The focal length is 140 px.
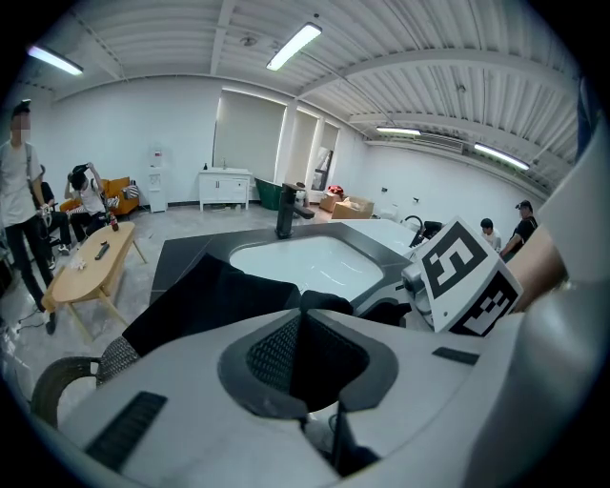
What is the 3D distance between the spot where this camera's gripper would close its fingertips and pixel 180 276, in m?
0.32

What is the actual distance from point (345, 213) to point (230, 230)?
7.714ft

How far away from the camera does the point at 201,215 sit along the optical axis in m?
2.34

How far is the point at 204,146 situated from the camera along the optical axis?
2344 mm

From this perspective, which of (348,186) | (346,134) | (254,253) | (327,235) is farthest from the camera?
(348,186)

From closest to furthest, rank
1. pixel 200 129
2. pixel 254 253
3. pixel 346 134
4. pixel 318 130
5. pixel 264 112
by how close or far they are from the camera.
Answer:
pixel 254 253, pixel 200 129, pixel 264 112, pixel 318 130, pixel 346 134

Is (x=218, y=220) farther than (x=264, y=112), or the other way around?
(x=264, y=112)

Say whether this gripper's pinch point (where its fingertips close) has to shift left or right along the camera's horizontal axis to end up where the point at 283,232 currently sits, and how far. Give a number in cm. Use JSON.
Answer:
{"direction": "left", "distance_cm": 7.8}

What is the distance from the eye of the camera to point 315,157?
153.44 inches

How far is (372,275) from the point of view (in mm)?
422

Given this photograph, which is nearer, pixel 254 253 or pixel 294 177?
pixel 254 253

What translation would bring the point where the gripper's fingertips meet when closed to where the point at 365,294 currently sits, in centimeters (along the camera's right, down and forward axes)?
(14.9, 8.3, 21.8)

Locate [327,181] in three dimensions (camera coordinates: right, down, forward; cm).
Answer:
(84.8, -200.2, 464.5)

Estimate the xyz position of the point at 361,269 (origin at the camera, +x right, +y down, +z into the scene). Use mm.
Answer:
(198, 97, 455)

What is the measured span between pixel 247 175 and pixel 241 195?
43.6 centimetres

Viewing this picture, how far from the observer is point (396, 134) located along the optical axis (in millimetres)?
3522

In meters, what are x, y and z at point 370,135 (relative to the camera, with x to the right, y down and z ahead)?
(2.410, -3.721, 4.166)

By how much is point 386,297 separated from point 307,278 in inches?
9.65

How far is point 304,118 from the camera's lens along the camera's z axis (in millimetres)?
3175

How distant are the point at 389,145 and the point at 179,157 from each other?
5.78 metres

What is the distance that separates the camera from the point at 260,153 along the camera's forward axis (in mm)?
3137

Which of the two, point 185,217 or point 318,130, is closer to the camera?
point 185,217

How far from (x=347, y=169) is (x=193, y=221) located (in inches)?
188.81

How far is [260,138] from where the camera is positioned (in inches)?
115.88

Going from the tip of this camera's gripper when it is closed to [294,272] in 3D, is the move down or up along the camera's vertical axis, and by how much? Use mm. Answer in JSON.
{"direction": "down", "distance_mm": 38}

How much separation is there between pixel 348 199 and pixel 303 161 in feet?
5.69

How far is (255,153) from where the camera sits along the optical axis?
121.19 inches
